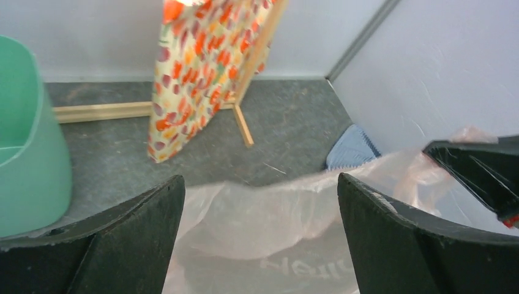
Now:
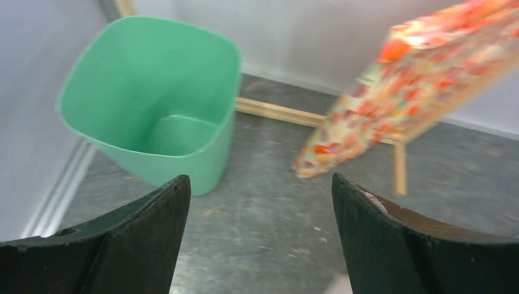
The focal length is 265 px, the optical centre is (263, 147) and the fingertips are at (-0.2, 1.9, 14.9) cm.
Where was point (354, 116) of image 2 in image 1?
[172, 81]
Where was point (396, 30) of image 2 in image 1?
out of view
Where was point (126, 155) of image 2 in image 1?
out of view
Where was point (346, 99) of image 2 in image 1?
[159, 67]
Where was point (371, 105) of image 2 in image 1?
[183, 67]
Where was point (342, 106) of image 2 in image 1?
[159, 75]
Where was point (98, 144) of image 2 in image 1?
out of view
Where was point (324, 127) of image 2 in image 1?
[154, 101]
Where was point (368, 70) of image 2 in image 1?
[163, 33]
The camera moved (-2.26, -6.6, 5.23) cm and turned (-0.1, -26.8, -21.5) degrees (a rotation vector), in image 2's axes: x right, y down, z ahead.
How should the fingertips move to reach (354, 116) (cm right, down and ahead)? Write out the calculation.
Same point in image 1: (172, 81)
Lens distortion: small
Without the rotation = (172, 81) rotated by (0.1, 26.8, 21.5) degrees = (326, 77)
Disparity in y = 77 - 116 = -39 px
Pixels from centre = 77 - 147 = -70 px
Depth = (focal length · move down - pixels from centre · move ahead) / disparity = (265 · (-6.6) - (-70) · 5.23) / (-39) = (-1749 - (-366.1)) / (-39) = -1382.9 / (-39) = 35.5 cm
Right of the camera = (x - centre x) · depth / focal length = (354 - 263) · 35.5 / 265 = 12.2 cm
Down from the camera = (y - centre y) · depth / focal length = (116 - 147) · 35.5 / 265 = -4.2 cm
Offset = (right, down, depth) - fingertips = (12.2, -4.2, 35.5) - (-0.2, 1.9, 14.9) = (12.4, -6.1, 20.6) cm
Is that point where the fingertips would close? no
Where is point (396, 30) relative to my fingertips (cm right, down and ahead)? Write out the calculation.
Same point in image 1: out of view, so can't triangulate
Depth by eye ≈ 25.3 cm
Right of the camera ≈ 12.8 cm
Down from the camera ≈ -11.3 cm
Offset = (right, down, depth) - fingertips = (12.8, -11.3, 25.3) - (-0.2, 1.9, 14.9) = (13.0, -13.2, 10.4) cm
Is that point where the fingertips would close? no
